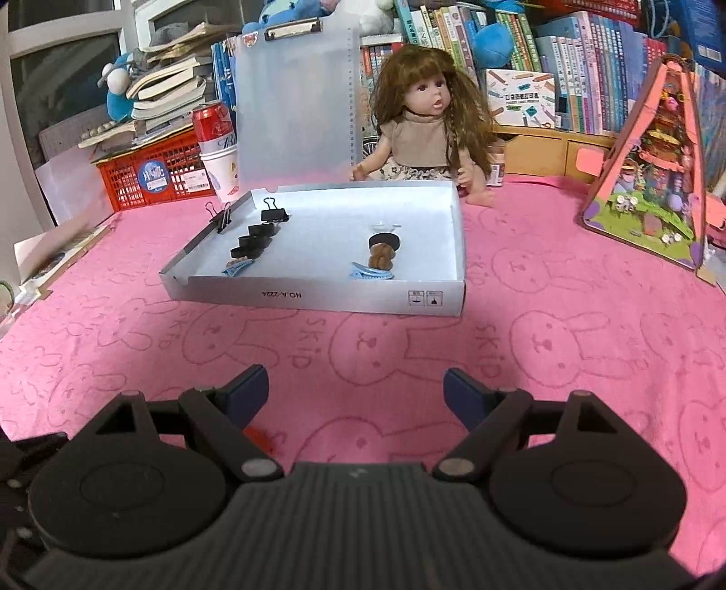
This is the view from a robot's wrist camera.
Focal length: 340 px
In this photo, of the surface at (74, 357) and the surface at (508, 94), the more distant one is the surface at (508, 94).
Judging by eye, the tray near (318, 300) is 279mm from the camera.
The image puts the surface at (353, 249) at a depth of 358mm.
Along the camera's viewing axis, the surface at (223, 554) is 34mm out.
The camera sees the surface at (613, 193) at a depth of 310mm.
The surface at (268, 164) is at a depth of 518mm.
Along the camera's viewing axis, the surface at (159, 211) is 590mm out.
